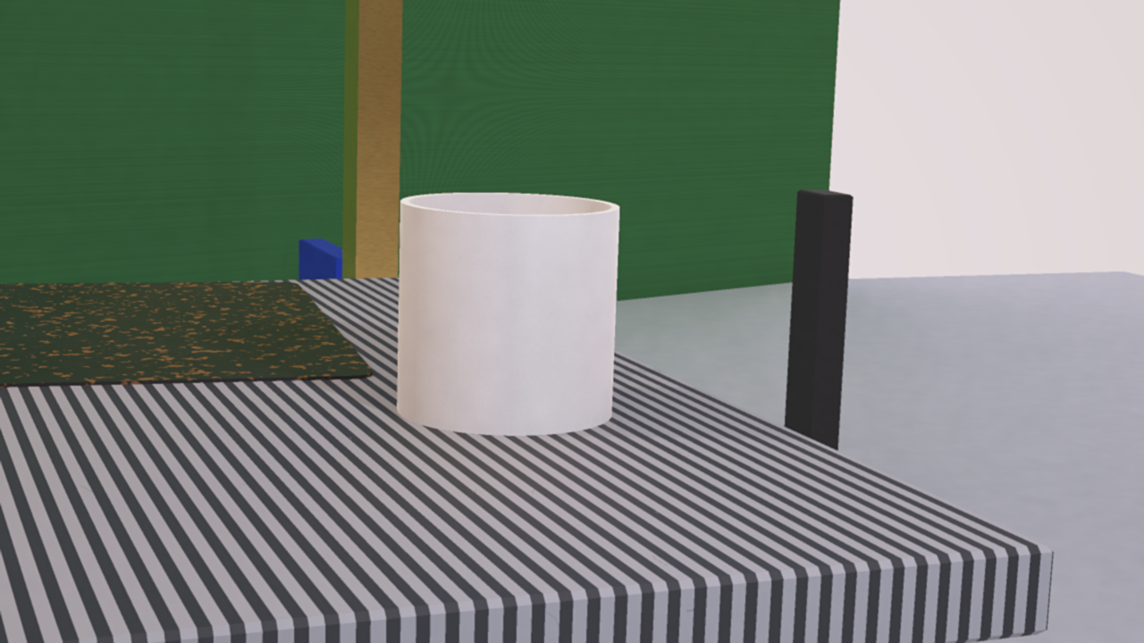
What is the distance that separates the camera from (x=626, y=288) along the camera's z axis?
18.162ft

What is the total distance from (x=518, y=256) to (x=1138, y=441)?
3425 millimetres

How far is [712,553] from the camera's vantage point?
0.510m

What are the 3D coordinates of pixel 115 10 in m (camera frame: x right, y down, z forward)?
(-1.107, -0.756, 4.256)

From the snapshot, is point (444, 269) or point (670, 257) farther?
point (670, 257)

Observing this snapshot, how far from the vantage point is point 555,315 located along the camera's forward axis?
2.111ft

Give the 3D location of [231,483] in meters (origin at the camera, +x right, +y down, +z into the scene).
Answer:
(-0.110, 0.052, 0.568)

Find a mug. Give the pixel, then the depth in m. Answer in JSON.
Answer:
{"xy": [507, 313], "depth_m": 0.639}

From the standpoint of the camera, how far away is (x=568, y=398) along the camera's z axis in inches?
25.68

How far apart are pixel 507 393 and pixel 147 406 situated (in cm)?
14.3

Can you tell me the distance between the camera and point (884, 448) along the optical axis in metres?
3.666

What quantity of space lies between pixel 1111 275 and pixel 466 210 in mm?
6173

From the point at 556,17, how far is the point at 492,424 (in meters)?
4.632

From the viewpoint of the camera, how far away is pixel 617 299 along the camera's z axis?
217.22 inches

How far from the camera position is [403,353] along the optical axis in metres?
0.667

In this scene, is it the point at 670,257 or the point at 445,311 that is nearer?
the point at 445,311

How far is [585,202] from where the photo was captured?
70.0 cm

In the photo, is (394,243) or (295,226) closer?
(394,243)
